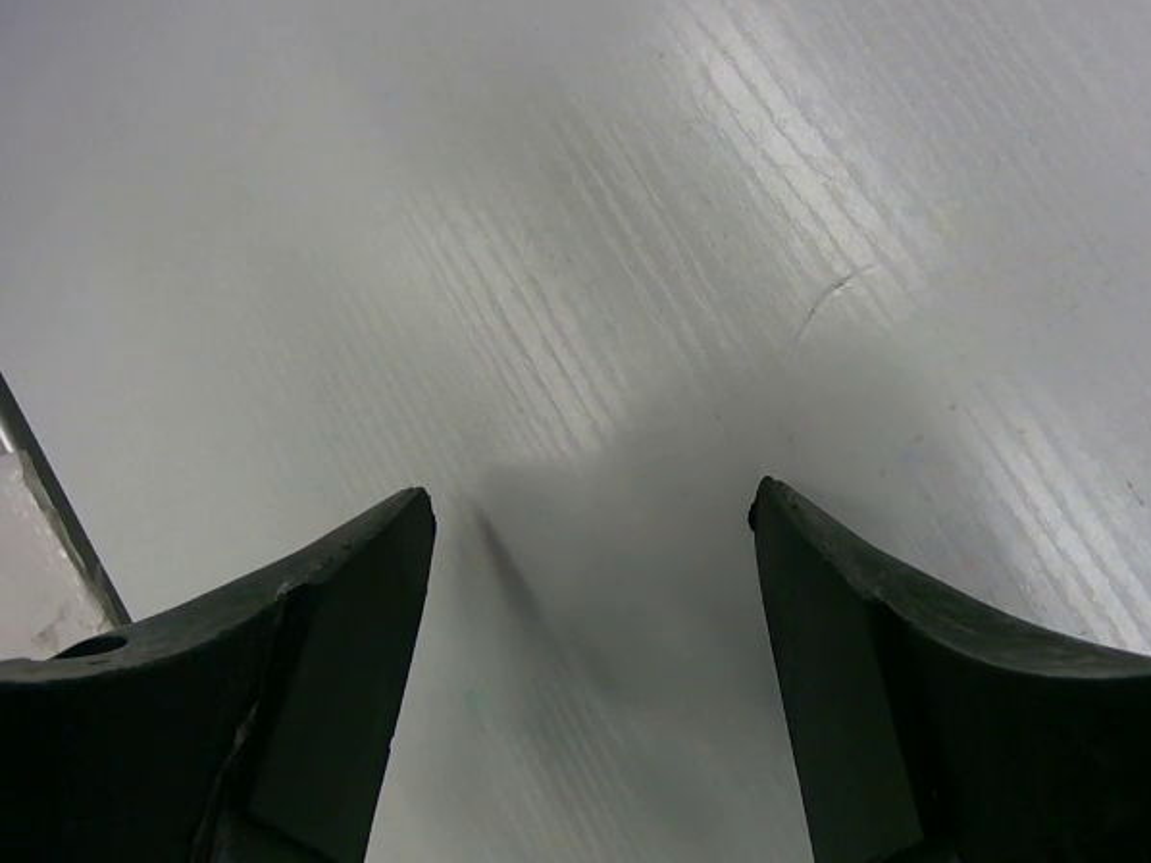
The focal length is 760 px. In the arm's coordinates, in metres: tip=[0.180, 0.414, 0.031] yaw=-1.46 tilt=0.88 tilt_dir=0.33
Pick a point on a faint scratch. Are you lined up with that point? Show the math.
Faint scratch: pixel (836, 289)
Going straight down, the gripper lands at: (601, 500)
Gap right in the image ≈ 0.047 m
Gap up in the image ≈ 0.039 m
Image right, in the arm's axes = (cos(yaw), sin(yaw)) = (cos(-1.46), sin(-1.46)) = (0.111, -0.994)
Image up, in the arm's axes = (-sin(yaw), cos(yaw)) = (0.994, 0.111)
Move = gap right × image right + gap up × image up = 0.047 × (0.111, -0.994) + 0.039 × (0.994, 0.111) = (0.044, -0.042) m
Goal = tip + move = (0.180, 0.414) + (0.044, -0.042) = (0.224, 0.372) m
Length of the move = √(0.044² + (-0.042)²) = 0.061 m
Lined up (within 0.02 m)? 0.061 ≥ 0.02, so no
